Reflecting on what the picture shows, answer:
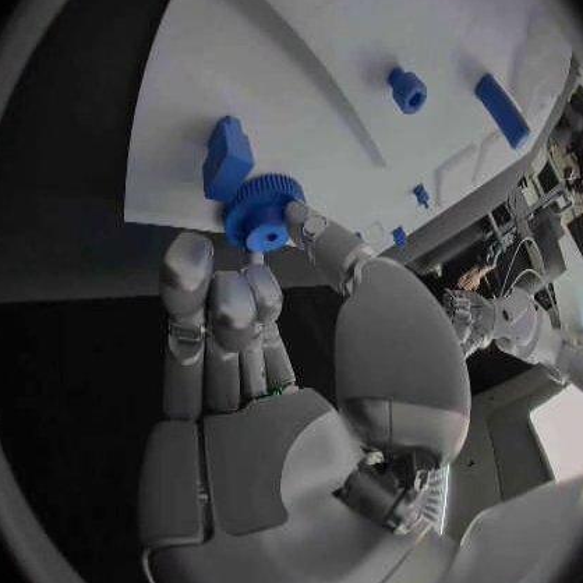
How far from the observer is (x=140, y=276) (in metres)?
0.155

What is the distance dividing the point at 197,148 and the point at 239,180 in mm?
34

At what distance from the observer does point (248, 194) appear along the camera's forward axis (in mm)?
104

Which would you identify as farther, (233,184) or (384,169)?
(384,169)

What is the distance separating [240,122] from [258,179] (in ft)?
0.110

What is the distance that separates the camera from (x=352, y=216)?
7.36 inches

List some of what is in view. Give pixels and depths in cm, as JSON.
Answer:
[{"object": "round blue toothed gear", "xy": [260, 212], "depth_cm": 11.3}]

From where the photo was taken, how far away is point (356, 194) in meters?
0.154

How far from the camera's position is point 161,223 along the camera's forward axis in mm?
109

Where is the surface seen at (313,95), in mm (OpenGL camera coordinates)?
(10, 74, -70)

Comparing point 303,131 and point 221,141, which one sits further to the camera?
point 303,131

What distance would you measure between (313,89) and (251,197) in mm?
58

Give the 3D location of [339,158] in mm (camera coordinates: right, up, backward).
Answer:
(32, 71, -111)

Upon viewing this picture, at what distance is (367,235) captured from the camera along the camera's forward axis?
244 mm

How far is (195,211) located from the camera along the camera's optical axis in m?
0.113

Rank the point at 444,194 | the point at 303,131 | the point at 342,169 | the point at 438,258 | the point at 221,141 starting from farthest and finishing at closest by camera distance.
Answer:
the point at 438,258, the point at 444,194, the point at 342,169, the point at 303,131, the point at 221,141

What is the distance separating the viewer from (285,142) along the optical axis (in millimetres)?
90
